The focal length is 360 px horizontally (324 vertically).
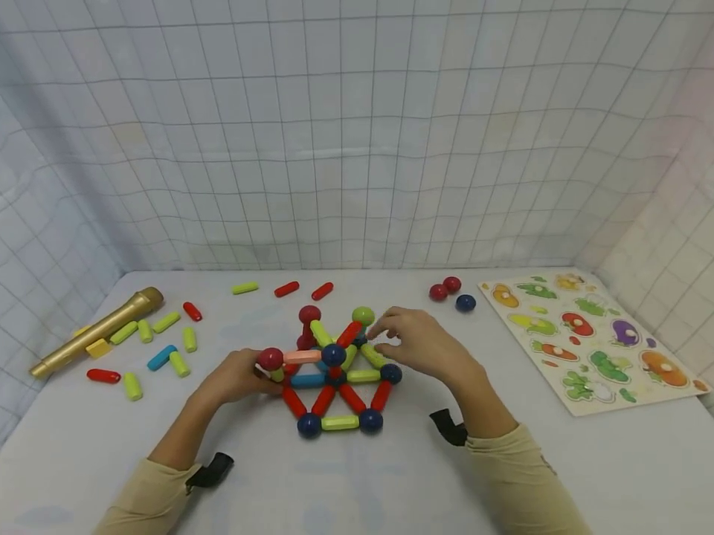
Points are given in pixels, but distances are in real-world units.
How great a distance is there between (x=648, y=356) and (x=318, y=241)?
1.940 feet

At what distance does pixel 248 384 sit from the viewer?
0.465 m

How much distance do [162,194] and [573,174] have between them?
0.710 m

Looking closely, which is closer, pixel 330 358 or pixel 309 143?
pixel 330 358

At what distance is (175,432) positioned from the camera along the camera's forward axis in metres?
0.392

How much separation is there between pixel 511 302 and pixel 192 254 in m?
0.640

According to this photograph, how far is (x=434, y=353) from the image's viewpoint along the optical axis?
402 millimetres

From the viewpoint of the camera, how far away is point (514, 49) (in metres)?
0.487

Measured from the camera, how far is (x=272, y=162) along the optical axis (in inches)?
22.14

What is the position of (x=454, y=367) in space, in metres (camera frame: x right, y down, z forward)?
(0.104, 0.119, 0.392)

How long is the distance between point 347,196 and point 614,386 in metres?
0.528

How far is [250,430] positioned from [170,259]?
0.435 metres

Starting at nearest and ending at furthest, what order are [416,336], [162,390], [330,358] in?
[416,336] → [330,358] → [162,390]

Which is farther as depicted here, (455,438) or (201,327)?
(201,327)

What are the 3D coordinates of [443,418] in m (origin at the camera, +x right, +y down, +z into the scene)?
(0.108, 0.211, 0.459)

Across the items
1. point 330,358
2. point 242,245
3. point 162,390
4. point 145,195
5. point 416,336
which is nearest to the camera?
point 416,336

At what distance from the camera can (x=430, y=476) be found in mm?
463

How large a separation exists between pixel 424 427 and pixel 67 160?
0.718 metres

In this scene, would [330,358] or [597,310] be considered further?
[597,310]

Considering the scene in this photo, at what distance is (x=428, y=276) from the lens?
2.485ft

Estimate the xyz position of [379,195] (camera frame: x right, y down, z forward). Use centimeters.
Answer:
(3.9, -13.9, 62.7)

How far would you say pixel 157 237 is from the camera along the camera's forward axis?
67.7cm

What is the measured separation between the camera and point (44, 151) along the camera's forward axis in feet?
1.715
